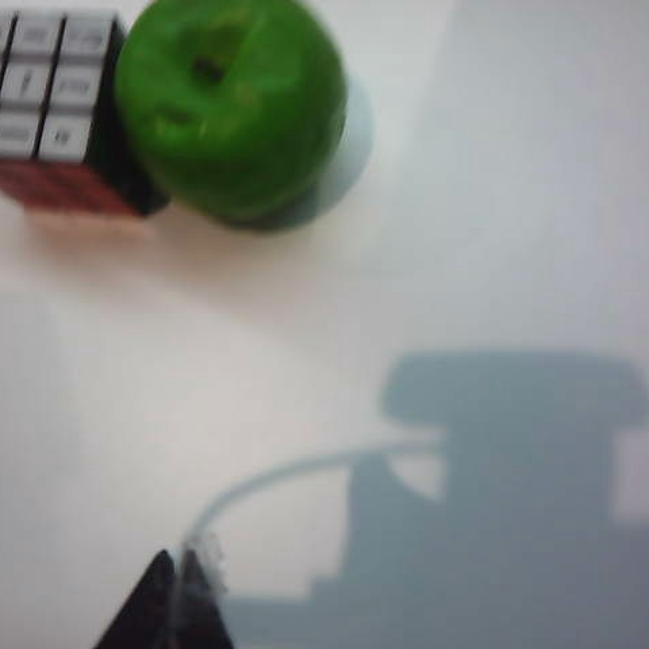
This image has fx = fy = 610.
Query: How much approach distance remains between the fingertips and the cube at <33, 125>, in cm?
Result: The cube at <33, 125>: 15.1 cm.
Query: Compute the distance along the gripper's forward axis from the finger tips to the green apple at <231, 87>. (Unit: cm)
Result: That'd be 13.4 cm.
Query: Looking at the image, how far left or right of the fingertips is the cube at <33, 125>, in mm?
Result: Estimate: 64 mm to the left.
